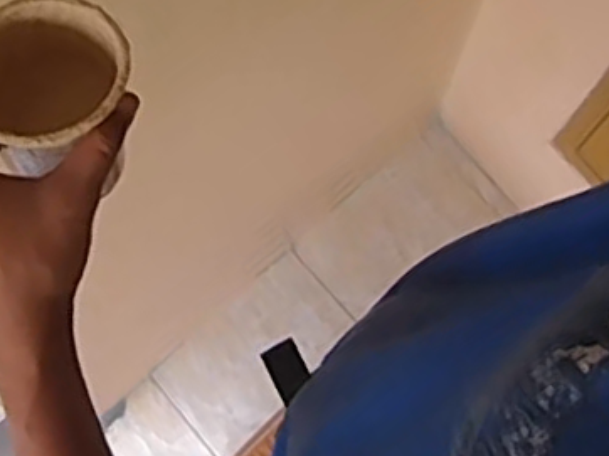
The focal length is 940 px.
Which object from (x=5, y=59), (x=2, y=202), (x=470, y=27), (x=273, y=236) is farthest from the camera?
(x=273, y=236)

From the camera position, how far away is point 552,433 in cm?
30.9

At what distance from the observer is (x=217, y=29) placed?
75.63 inches

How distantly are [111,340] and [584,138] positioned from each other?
1.015 metres

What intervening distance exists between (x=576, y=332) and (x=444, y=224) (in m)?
1.796

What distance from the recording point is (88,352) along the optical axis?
6.313 ft

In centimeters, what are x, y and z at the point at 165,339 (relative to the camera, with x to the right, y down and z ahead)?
(-29.4, 23.2, 201.7)

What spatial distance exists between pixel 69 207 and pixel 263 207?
1623mm

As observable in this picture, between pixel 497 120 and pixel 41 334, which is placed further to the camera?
pixel 497 120

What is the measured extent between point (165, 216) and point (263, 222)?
219 mm

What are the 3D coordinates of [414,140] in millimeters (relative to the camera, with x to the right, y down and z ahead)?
(246, -197, 2103)

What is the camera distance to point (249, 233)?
2085 millimetres

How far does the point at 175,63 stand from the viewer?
1960mm

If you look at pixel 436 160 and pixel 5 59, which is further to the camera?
pixel 436 160

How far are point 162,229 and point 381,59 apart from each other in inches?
23.12

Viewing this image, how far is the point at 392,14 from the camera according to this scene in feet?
6.116

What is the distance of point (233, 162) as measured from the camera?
2059 millimetres

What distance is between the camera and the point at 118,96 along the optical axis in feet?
1.557

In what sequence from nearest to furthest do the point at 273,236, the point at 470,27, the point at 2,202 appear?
the point at 2,202 → the point at 470,27 → the point at 273,236

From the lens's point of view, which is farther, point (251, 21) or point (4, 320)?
point (251, 21)

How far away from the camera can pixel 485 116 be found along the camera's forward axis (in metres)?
1.997

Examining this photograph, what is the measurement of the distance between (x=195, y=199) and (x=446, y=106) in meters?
0.584

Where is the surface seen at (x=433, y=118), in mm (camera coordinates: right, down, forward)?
(287, -246, 2099)
